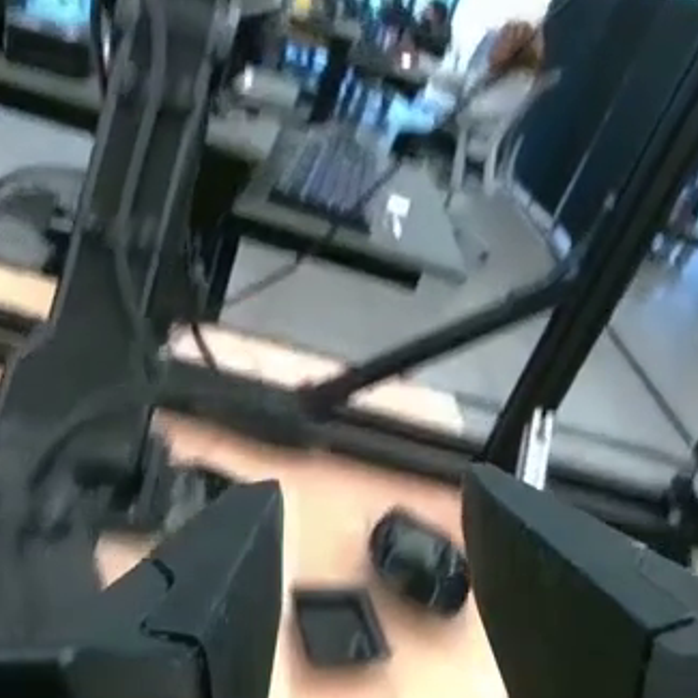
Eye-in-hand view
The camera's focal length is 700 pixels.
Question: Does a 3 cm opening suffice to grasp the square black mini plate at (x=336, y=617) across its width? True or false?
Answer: False.

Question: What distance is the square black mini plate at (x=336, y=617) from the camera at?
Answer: Approximately 480 mm.

